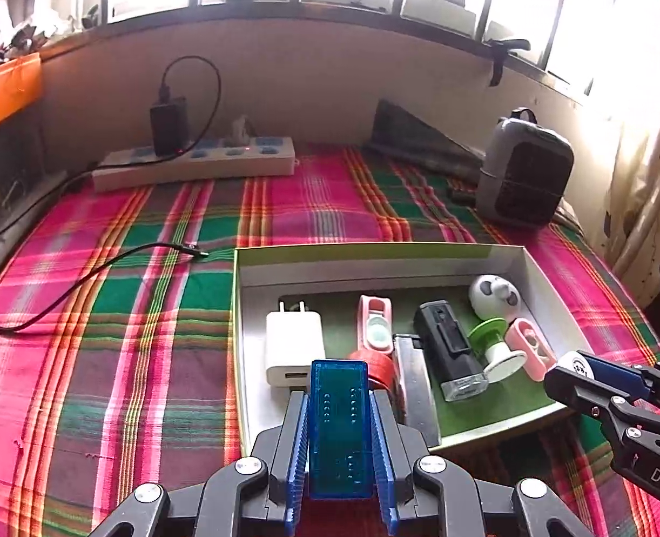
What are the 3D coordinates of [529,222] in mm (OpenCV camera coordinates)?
(247, -65, 360)

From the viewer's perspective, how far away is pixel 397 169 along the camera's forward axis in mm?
452

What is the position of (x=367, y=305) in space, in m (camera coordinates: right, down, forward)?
(0.023, 0.023, 0.207)

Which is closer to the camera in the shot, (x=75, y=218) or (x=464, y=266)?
(x=464, y=266)

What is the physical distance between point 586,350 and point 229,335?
257 mm

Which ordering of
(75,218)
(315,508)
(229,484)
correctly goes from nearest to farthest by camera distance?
(229,484) < (315,508) < (75,218)

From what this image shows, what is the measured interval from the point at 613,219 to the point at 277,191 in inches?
22.28

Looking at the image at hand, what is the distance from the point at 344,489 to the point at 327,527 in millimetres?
57

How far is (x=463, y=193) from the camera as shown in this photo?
1.343 feet

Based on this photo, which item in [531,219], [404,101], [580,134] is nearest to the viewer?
[531,219]

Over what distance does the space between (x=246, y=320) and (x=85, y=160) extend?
1.434 ft

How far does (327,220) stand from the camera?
307mm

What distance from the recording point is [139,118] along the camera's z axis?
394 mm

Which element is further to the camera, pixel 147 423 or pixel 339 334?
pixel 339 334

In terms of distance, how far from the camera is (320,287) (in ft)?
0.792

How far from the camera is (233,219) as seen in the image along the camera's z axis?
299mm

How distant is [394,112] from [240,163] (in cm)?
23.6

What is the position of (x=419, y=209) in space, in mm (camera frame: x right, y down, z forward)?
(101, -69, 367)

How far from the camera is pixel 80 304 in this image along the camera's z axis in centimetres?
20.5

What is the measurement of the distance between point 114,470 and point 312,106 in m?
0.472

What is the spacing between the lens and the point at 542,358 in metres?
0.199

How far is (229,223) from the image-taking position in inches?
11.58

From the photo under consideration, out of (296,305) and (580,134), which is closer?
(296,305)
